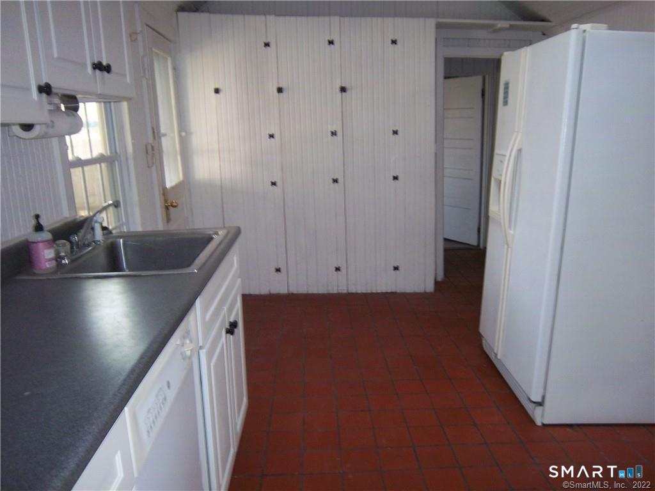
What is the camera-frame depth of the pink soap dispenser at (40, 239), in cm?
174.4
